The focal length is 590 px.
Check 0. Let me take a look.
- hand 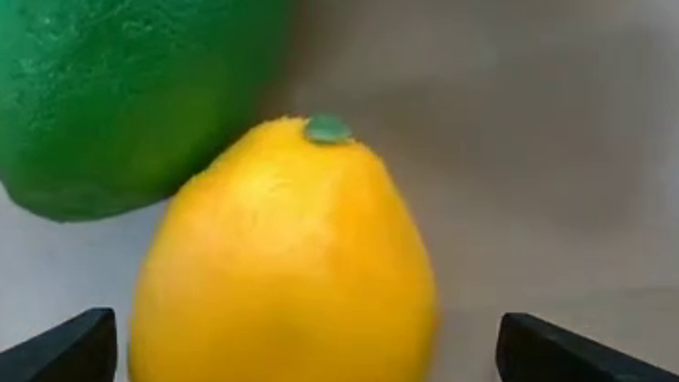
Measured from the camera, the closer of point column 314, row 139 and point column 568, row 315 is point column 314, row 139.
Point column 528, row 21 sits 113 millimetres from the camera.
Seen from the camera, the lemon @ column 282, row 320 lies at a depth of 75 millimetres.
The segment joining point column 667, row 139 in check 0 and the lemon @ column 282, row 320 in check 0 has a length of 78 millimetres.
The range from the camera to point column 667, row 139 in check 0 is 111 millimetres.
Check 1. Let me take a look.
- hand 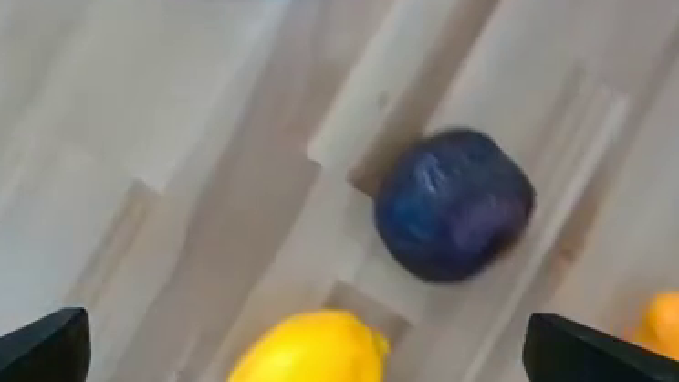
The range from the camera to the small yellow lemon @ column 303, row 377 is 223 millimetres.
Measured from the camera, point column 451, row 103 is 287 millimetres away.
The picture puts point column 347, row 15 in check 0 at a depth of 117 millimetres.
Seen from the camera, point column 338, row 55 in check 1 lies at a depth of 269 millimetres.
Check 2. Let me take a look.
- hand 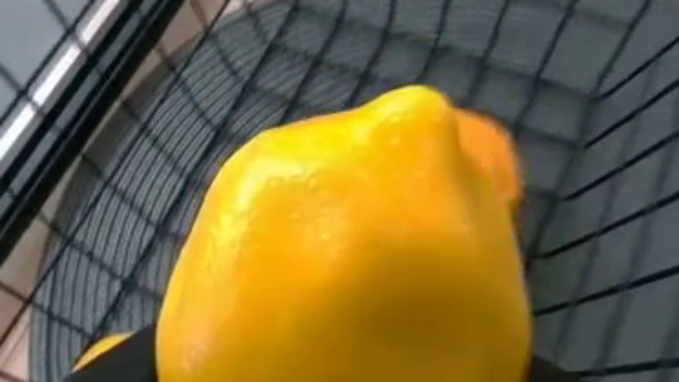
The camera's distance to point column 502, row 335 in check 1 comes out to 297 millimetres.
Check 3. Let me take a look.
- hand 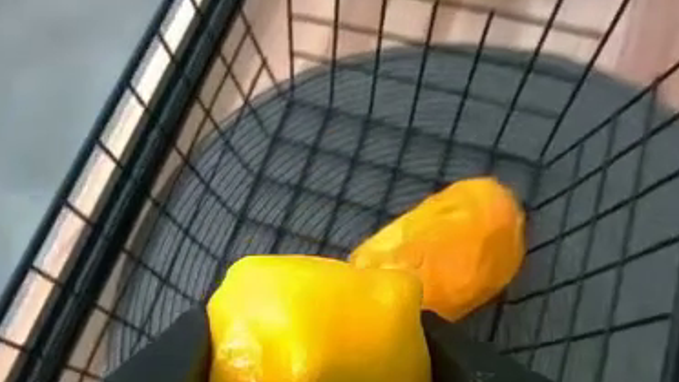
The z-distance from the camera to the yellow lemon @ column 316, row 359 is 86 millimetres.
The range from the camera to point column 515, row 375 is 81 millimetres.
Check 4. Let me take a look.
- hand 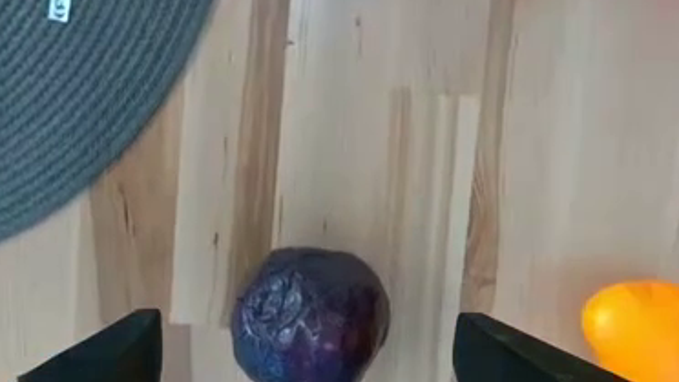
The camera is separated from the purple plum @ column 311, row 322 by 215 millimetres.
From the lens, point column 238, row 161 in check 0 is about 83 millimetres away.
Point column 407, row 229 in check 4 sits 270 millimetres from the camera.
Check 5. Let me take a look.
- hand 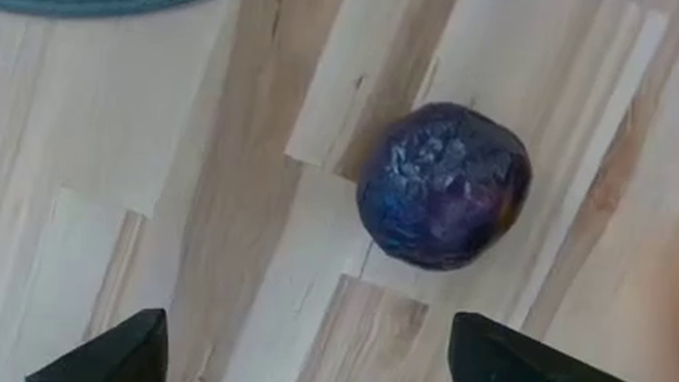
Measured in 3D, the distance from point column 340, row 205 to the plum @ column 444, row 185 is 61 millimetres.
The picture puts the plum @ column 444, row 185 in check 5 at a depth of 215 millimetres.
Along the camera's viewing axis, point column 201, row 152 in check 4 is 260 millimetres out.
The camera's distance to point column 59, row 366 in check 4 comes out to 74 millimetres.
